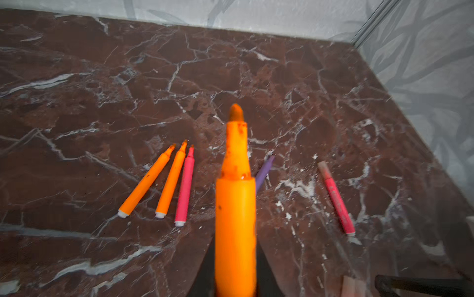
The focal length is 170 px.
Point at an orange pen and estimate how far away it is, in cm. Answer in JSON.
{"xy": [235, 205], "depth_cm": 5.7}
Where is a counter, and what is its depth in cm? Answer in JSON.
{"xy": [102, 77], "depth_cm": 31.9}
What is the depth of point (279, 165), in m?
0.332
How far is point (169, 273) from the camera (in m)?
0.220
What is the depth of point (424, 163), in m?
0.448
